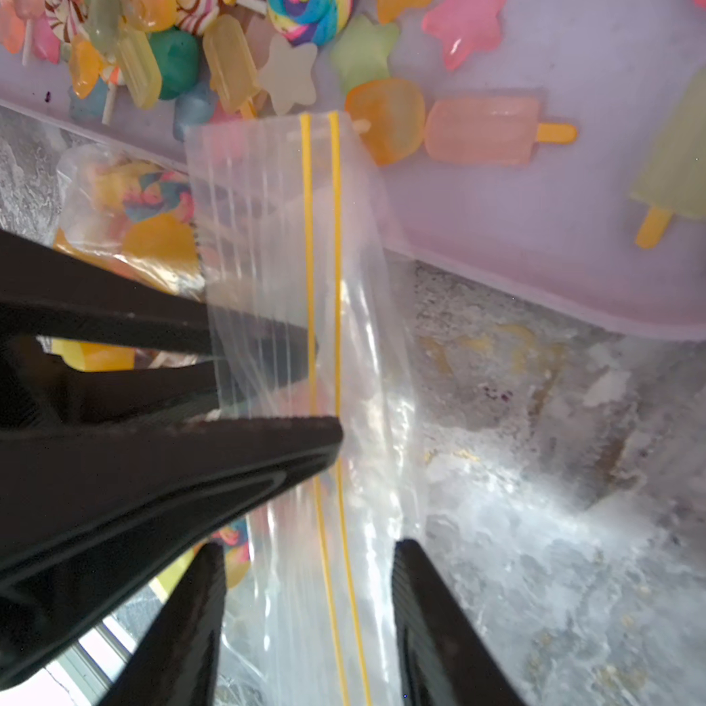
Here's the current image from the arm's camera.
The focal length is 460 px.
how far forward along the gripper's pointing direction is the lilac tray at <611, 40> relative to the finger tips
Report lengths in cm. 5.6 cm.
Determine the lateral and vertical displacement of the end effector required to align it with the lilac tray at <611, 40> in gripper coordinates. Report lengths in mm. Right by 69 mm and up by 92 mm.
